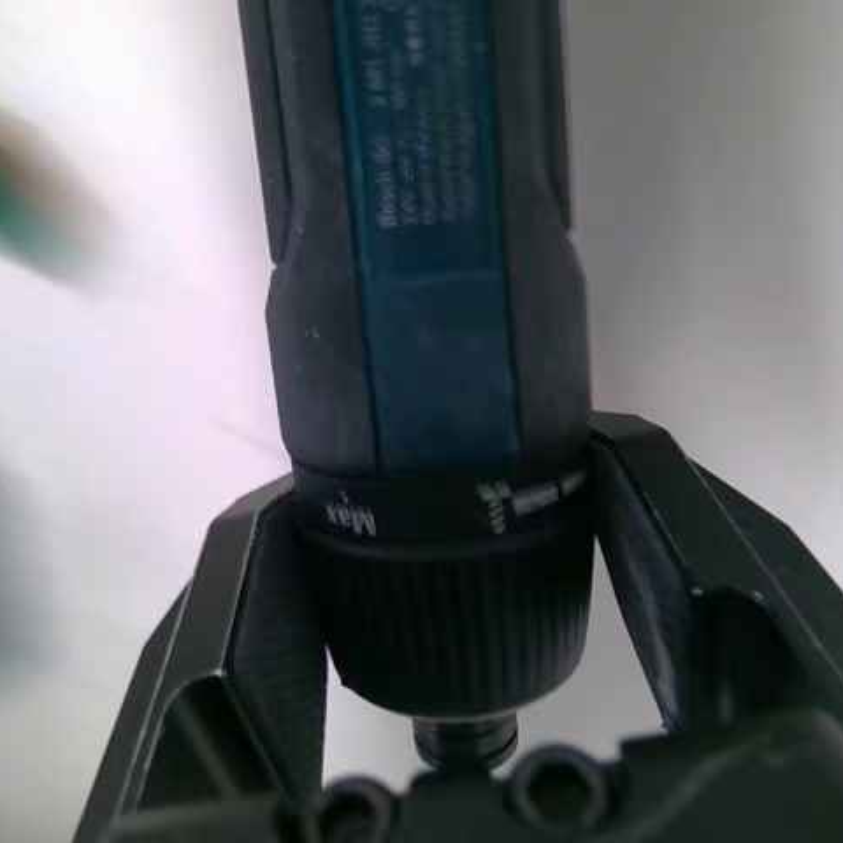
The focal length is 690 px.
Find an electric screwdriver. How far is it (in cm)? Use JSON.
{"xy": [431, 343], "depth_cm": 6.7}
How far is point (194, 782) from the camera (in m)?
0.060
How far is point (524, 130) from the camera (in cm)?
6.5
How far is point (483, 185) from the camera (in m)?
0.064
